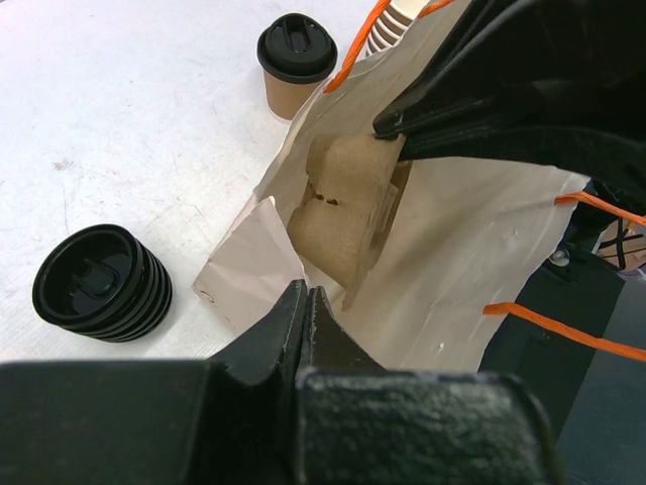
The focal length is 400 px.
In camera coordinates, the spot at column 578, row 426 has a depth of 40.9 cm.
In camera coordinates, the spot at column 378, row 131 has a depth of 17.4 cm.
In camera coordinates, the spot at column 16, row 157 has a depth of 43.6 cm.
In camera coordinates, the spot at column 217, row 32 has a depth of 55.4 cm.
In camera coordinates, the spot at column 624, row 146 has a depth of 9.1 cm.
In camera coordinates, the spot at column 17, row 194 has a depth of 41.9 cm.
